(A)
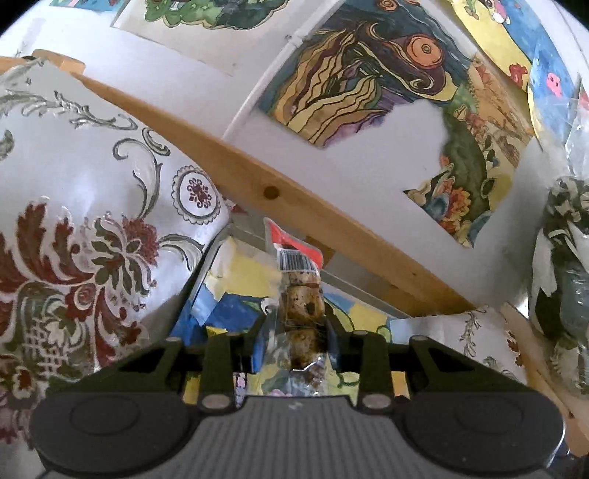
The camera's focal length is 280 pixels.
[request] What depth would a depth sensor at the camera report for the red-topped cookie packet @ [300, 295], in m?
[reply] about 0.154 m
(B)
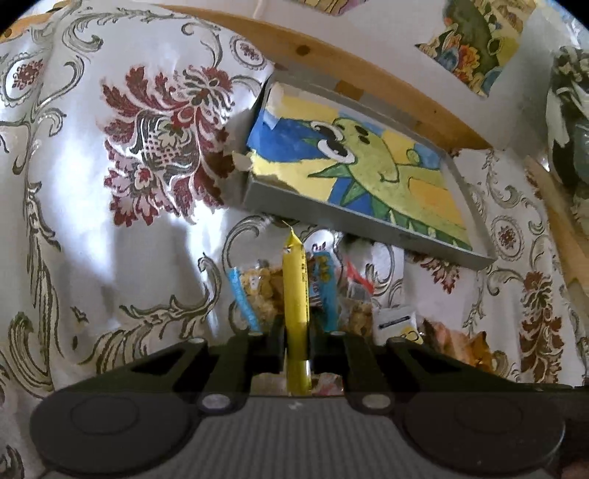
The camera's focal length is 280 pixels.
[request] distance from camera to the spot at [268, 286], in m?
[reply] about 0.222 m
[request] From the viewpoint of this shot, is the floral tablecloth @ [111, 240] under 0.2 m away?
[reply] yes
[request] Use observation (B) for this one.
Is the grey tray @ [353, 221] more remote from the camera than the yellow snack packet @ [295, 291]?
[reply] yes
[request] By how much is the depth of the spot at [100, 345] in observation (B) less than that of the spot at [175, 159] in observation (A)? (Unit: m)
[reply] 0.128 m
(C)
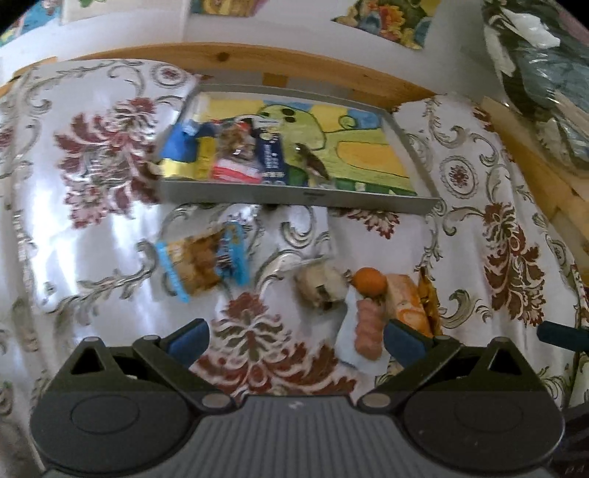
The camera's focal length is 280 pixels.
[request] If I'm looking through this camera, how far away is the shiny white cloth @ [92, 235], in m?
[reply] about 0.218 m
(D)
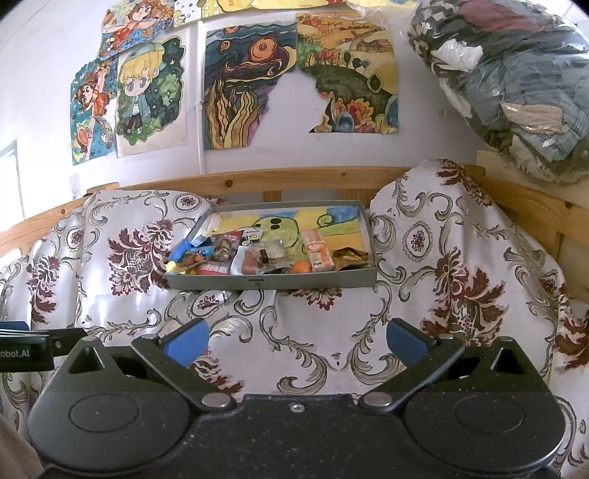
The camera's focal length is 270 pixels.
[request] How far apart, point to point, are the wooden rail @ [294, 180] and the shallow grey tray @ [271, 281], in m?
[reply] about 0.323 m
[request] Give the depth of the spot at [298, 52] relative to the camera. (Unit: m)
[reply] about 0.587 m
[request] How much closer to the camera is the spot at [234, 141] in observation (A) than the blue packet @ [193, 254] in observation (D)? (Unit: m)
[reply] 0.087 m
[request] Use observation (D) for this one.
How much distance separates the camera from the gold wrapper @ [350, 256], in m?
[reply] about 0.437 m
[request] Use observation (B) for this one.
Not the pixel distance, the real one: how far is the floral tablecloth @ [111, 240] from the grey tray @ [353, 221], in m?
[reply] about 0.207 m
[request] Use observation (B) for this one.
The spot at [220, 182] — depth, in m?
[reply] about 0.243 m
